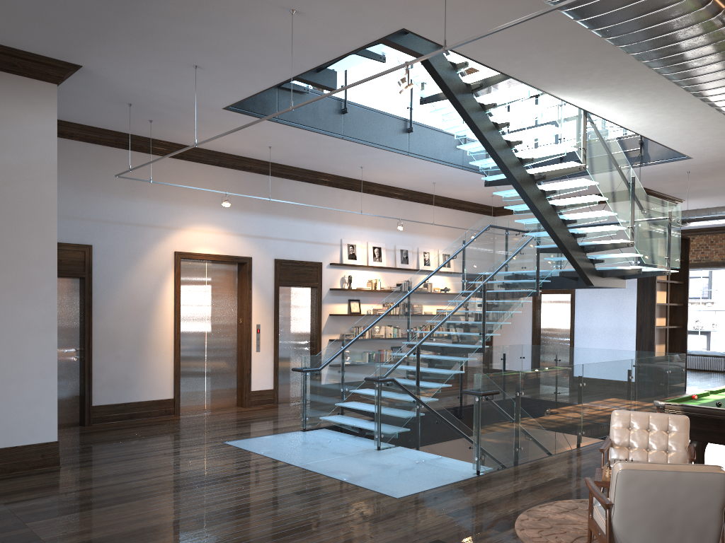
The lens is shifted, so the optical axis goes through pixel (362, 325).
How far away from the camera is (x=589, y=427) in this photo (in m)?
8.46

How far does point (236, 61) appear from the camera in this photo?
21.8 ft

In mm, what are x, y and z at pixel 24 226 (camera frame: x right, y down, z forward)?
(-3579, -1044, 6647)

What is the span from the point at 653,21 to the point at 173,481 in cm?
575

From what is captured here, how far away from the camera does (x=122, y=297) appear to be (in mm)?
9652

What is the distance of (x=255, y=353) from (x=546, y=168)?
5866 millimetres

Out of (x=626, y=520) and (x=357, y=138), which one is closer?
(x=626, y=520)

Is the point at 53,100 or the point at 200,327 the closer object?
the point at 53,100

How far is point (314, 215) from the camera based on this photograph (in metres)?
12.1

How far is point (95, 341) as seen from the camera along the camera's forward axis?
9404mm

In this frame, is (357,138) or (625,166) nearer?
(625,166)

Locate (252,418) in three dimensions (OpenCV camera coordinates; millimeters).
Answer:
(-1785, 1512, 10180)

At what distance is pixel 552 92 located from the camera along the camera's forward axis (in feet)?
24.6

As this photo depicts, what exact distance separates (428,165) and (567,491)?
6.85 m

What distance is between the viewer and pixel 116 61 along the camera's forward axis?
6667 mm

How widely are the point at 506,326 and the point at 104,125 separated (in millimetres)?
10437

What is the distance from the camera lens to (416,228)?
14103 mm

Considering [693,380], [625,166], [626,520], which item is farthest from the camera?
[693,380]

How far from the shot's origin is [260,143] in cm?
996

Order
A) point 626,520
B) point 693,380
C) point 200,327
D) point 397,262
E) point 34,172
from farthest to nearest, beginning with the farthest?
point 693,380 → point 397,262 → point 200,327 → point 34,172 → point 626,520

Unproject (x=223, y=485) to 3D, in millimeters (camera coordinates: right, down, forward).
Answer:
(-1400, 1615, 6316)

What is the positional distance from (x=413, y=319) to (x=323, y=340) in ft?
7.90

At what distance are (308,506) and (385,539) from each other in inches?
40.5
